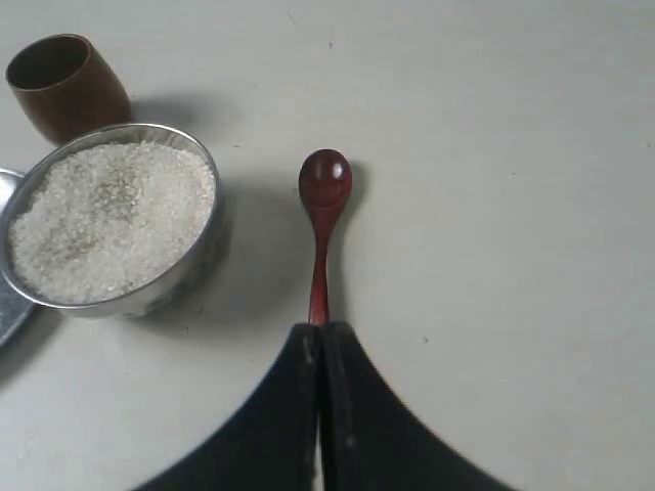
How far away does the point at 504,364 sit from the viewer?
0.30 metres

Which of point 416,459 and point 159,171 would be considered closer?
point 416,459

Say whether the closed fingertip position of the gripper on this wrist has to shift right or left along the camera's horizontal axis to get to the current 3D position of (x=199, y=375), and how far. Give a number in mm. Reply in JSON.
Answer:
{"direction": "left", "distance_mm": 78}

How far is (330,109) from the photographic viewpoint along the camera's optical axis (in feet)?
1.40

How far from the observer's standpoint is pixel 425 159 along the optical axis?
38.6 centimetres

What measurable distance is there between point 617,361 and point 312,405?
10.74 inches

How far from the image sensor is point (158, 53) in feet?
1.62

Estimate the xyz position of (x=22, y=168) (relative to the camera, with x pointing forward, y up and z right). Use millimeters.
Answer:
(428, 48, -256)

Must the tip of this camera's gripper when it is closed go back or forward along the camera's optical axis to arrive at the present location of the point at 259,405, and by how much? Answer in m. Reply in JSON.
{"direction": "back", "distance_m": 0.040}

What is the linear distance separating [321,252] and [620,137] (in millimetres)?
238

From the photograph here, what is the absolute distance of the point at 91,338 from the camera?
13.23 inches

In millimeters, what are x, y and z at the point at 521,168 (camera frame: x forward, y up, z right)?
(371, 41, 143)

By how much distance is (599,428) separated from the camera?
0.27 metres

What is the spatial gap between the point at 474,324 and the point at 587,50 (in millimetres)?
272

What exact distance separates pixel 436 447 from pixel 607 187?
0.34 m

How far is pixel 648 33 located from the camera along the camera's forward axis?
432mm

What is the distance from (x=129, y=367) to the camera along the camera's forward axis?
32.2 centimetres

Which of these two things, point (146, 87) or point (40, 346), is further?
point (146, 87)

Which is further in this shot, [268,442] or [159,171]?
[159,171]

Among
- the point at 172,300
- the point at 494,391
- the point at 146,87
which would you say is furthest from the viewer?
the point at 146,87

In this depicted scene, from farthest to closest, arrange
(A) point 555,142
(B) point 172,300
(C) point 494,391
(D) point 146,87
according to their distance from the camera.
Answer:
(D) point 146,87, (A) point 555,142, (B) point 172,300, (C) point 494,391

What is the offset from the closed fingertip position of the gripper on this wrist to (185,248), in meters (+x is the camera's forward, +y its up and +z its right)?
(0.174, 0.018, -0.081)

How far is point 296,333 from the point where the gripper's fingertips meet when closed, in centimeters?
1.6

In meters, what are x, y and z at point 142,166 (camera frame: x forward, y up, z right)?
(0.345, 0.040, -0.125)

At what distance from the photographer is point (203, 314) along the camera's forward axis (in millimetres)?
335

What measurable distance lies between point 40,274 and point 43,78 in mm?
184

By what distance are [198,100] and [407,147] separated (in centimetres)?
19.3
